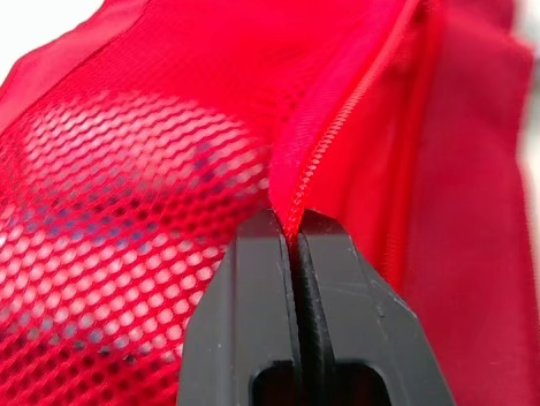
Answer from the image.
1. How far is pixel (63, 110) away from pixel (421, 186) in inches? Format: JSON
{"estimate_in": 4.2}
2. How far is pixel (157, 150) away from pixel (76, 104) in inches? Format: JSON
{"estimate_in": 1.4}
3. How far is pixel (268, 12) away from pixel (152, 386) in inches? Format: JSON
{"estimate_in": 4.9}
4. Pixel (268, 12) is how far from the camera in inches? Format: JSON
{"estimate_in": 6.1}
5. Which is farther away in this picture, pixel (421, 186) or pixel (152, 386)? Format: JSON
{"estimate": "pixel (421, 186)"}
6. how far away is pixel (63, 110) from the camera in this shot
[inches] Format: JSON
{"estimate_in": 5.1}
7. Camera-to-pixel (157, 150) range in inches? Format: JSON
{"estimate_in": 4.6}
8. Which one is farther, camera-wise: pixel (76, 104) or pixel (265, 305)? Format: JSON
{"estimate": "pixel (76, 104)"}
